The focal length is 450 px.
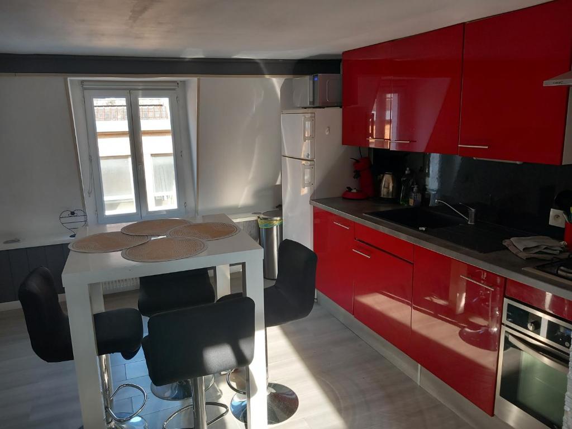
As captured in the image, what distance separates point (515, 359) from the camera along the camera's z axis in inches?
87.6

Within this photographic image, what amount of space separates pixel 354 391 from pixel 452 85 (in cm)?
208

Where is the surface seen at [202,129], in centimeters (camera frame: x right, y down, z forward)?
(-86, -87, 461)

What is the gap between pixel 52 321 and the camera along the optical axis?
219 cm

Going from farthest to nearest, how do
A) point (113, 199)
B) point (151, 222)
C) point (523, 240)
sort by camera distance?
point (113, 199) > point (151, 222) > point (523, 240)

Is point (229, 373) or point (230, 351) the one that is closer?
point (230, 351)

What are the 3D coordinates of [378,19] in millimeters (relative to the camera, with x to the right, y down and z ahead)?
(511, -1076, 2471)

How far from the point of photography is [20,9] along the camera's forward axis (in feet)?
6.40

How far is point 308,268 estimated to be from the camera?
2.45m

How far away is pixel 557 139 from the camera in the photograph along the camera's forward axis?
2.22 metres

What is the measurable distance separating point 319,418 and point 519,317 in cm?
130

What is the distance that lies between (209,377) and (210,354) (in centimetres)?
134

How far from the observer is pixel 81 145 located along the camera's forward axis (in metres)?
4.52

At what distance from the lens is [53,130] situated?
418cm

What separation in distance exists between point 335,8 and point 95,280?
1.69 meters

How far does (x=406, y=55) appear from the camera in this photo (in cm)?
320

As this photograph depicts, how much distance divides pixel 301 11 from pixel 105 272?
1.53m

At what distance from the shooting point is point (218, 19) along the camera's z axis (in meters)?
2.26

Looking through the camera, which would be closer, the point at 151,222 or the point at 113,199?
the point at 151,222

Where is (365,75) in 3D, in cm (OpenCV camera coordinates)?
(66, -115, 371)

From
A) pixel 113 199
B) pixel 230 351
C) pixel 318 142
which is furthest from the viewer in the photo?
pixel 113 199

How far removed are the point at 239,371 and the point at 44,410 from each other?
49.4 inches

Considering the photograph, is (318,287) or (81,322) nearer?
(81,322)
